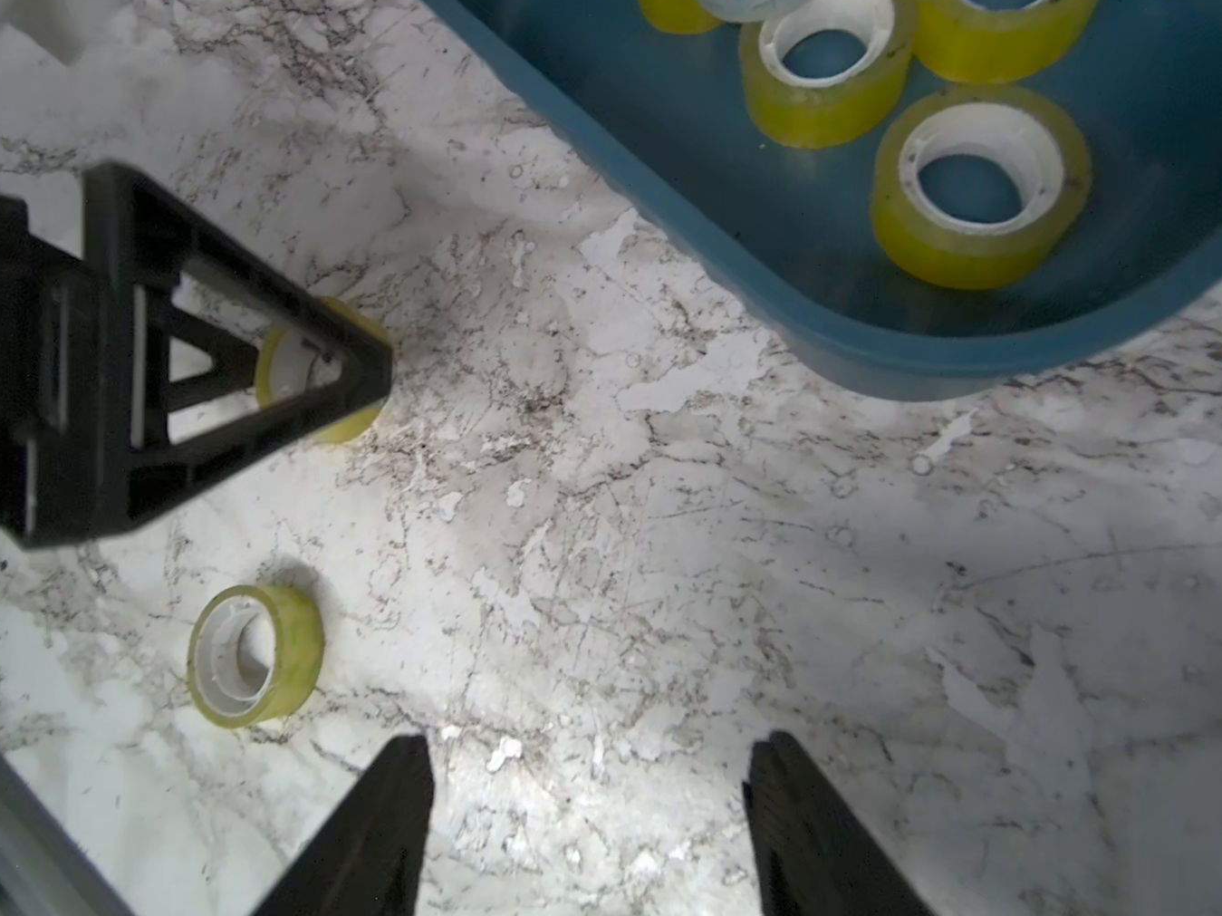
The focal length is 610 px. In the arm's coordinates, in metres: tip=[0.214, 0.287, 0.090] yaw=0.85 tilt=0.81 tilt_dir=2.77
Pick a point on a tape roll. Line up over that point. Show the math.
Tape roll: at (1000, 125)
Going straight down, the gripper lands at: (693, 714)
Offset right in the image ≈ 0.090 m
Offset up in the image ≈ 0.139 m
Image right, in the arm's axes = (cos(yaw), sin(yaw)) = (cos(0.85), sin(0.85)) = (0.660, 0.751)
Image up, in the arm's axes = (-sin(yaw), cos(yaw)) = (-0.751, 0.660)
Move = offset right · image right + offset up · image up = 0.090 · (0.660, 0.751) + 0.139 · (-0.751, 0.660) = (-0.045, 0.159) m
Goal = tip + move = (0.214, 0.287) + (-0.045, 0.159) = (0.169, 0.446) m
Length of the move = √((-0.045)² + 0.159²) = 0.165 m
Lined up to begin with (within 0.02 m)? 0.165 ≥ 0.02, so no
